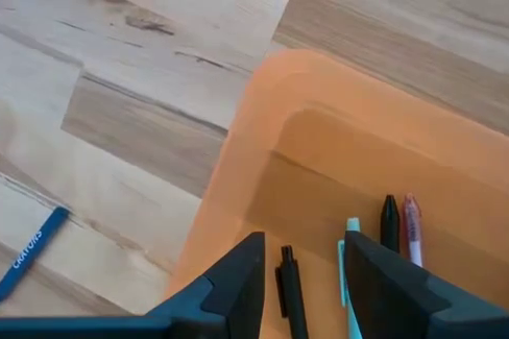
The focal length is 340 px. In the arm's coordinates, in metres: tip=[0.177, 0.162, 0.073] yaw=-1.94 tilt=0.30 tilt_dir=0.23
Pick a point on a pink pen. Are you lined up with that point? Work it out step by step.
Pink pen: pixel (412, 212)
Where the gripper would land: (321, 203)
Error right in the image ≈ 0.050 m
Error up in the image ≈ -0.003 m
Image right, in the arm's axes = (cos(yaw), sin(yaw)) = (cos(-1.94), sin(-1.94)) = (-0.361, -0.933)
Image up, in the arm's axes = (-sin(yaw), cos(yaw)) = (0.933, -0.361)
Move = error right · image right + error up · image up = 0.050 · (-0.361, -0.933) + (-0.003) · (0.933, -0.361) = (-0.021, -0.046) m
New position = tip + move = (0.177, 0.162) + (-0.021, -0.046) = (0.156, 0.116) m
Length of the move = √((-0.021)² + (-0.046)²) = 0.051 m
Lined up (within 0.02 m)? 0.051 ≥ 0.02, so no
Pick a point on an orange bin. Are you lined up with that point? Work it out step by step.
Orange bin: pixel (338, 141)
Where the gripper would land: (321, 203)
Error right in the image ≈ 0.009 m
Error up in the image ≈ 0.035 m
Image right, in the arm's axes = (cos(yaw), sin(yaw)) = (cos(-1.94), sin(-1.94)) = (-0.361, -0.933)
Image up, in the arm's axes = (-sin(yaw), cos(yaw)) = (0.933, -0.361)
Move = error right · image right + error up · image up = 0.009 · (-0.361, -0.933) + 0.035 · (0.933, -0.361) = (0.029, -0.021) m
New position = tip + move = (0.177, 0.162) + (0.029, -0.021) = (0.206, 0.141) m
Length of the move = √(0.029² + (-0.021)²) = 0.036 m
Lined up (within 0.02 m)? 0.036 ≥ 0.02, so no
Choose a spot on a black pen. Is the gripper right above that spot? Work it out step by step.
Black pen: pixel (287, 274)
Where the gripper would land: (321, 203)
Error right in the image ≈ -0.019 m
Error up in the image ≈ -0.043 m
Image right, in the arm's axes = (cos(yaw), sin(yaw)) = (cos(-1.94), sin(-1.94)) = (-0.361, -0.933)
Image up, in the arm's axes = (-sin(yaw), cos(yaw)) = (0.933, -0.361)
Move = error right · image right + error up · image up = -0.019 · (-0.361, -0.933) + (-0.043) · (0.933, -0.361) = (-0.033, 0.033) m
New position = tip + move = (0.177, 0.162) + (-0.033, 0.033) = (0.144, 0.195) m
Length of the move = √((-0.033)² + 0.033²) = 0.047 m
Lined up (within 0.02 m)? 0.047 ≥ 0.02, so no
